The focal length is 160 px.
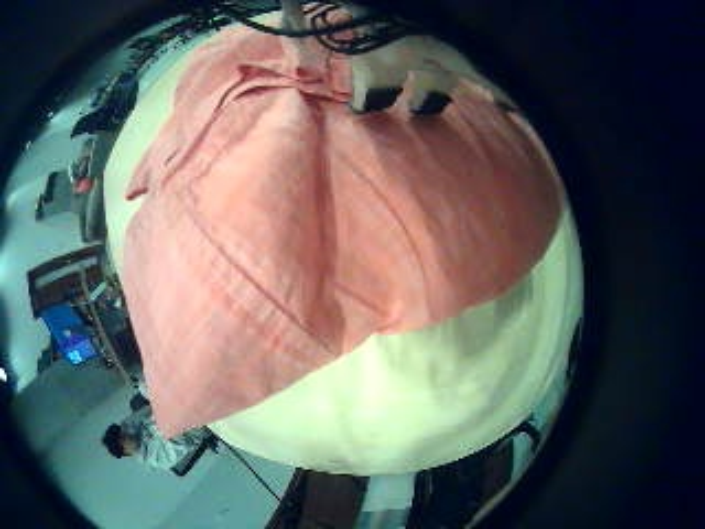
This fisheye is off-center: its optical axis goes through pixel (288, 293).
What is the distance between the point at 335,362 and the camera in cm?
10.6

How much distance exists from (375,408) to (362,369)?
49 mm

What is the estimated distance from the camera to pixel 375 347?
9.1 centimetres

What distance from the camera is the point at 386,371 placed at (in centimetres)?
9.3

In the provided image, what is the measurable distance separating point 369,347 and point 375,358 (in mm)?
10

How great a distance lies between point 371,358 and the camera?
9.5 centimetres

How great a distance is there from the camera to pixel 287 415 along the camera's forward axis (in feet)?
0.497

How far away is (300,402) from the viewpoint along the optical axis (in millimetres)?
134

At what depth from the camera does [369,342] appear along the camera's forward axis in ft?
0.302

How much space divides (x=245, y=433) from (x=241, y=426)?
0.024 metres

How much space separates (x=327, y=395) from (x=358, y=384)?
1.15 inches

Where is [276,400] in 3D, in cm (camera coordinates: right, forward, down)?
(-1.2, 14.7, 10.7)

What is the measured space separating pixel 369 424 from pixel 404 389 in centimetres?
5.7

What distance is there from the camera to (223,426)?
25.7cm

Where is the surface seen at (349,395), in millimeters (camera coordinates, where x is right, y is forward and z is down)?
(48, 112, 80)

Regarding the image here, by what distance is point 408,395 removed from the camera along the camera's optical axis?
9.2 centimetres

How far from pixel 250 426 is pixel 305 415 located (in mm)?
126

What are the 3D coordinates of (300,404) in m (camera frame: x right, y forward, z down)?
(0.012, 0.136, 0.104)
